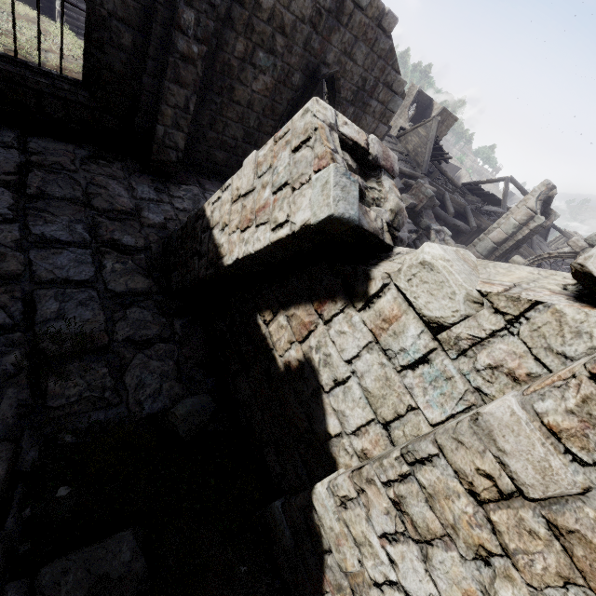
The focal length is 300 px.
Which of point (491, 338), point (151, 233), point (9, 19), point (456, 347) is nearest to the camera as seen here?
point (491, 338)

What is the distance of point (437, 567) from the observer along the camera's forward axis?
210 centimetres

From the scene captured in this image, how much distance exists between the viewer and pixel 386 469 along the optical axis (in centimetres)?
238

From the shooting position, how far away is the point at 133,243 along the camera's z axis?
6.14 meters

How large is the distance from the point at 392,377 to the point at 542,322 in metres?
1.20

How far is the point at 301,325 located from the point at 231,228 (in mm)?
1559

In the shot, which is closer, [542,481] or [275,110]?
[542,481]

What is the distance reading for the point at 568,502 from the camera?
5.10ft

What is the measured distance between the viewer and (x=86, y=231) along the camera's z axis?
18.9 feet

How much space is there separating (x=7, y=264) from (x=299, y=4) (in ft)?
27.6

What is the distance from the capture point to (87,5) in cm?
595

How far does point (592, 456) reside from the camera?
148 centimetres

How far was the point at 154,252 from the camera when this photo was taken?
6254 millimetres

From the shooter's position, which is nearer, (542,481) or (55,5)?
(542,481)

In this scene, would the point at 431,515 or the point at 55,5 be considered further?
the point at 55,5

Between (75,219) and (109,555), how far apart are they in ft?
18.3

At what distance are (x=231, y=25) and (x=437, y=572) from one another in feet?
32.7

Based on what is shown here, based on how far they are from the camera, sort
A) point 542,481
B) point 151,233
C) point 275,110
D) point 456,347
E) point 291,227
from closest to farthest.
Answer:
point 542,481 < point 456,347 < point 291,227 < point 151,233 < point 275,110

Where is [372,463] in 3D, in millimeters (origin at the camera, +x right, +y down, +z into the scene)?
(624, 1394, 2514)

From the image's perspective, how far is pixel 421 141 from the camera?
23.9 metres

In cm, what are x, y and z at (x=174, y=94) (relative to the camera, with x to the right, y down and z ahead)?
(-287, -473, 693)

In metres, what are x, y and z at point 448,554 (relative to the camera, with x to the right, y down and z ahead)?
(1.03, 1.75, 2.04)

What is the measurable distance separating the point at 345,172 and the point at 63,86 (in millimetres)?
7800
